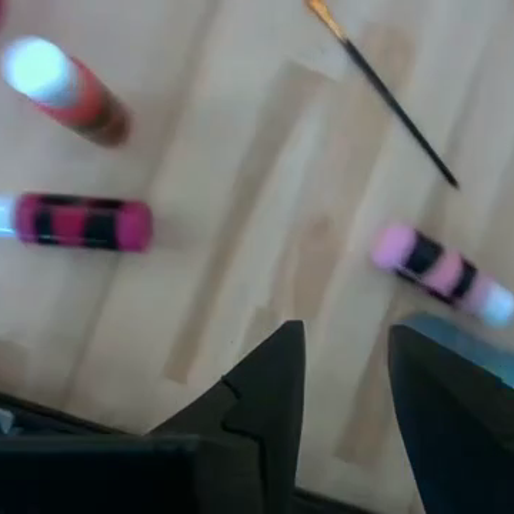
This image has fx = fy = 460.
Determine whether the thin black-handled paintbrush near (376, 79) is within 200 mm of the end-effector fingertips. True or false?
false

